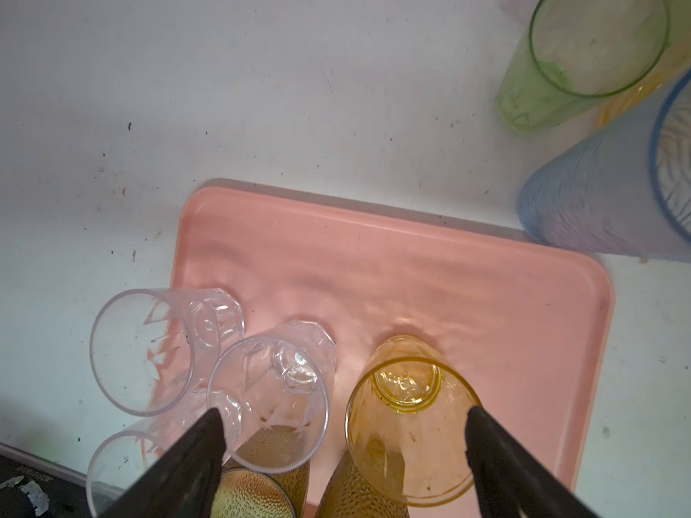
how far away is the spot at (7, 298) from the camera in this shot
About 0.33 m.
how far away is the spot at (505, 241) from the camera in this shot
About 0.25 m.
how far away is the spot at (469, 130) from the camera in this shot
About 0.26 m.
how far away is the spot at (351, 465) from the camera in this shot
About 0.22 m.
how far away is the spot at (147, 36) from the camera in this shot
About 0.30 m.
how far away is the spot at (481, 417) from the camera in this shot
About 0.09 m.
